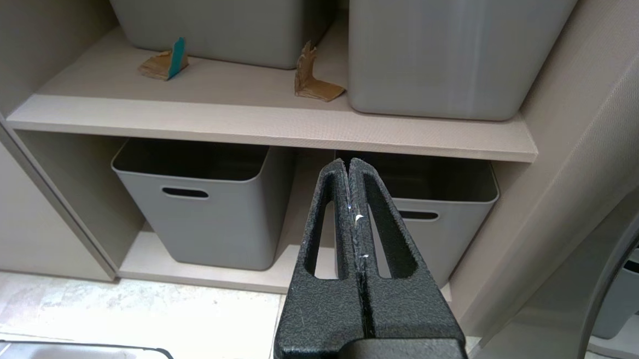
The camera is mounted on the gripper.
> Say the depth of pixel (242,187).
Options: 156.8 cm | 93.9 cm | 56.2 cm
56.2 cm
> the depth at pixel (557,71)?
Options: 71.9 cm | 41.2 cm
41.2 cm
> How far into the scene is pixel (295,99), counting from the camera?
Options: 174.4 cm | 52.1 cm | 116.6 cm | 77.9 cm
52.1 cm
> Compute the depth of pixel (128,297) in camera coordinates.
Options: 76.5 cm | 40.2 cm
76.5 cm
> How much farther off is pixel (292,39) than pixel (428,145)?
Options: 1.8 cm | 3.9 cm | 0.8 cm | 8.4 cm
8.4 cm
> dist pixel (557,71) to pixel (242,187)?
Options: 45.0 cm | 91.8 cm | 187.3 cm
45.0 cm
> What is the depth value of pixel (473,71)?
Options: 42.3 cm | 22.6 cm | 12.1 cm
42.3 cm
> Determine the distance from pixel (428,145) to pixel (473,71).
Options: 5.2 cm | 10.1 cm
10.1 cm
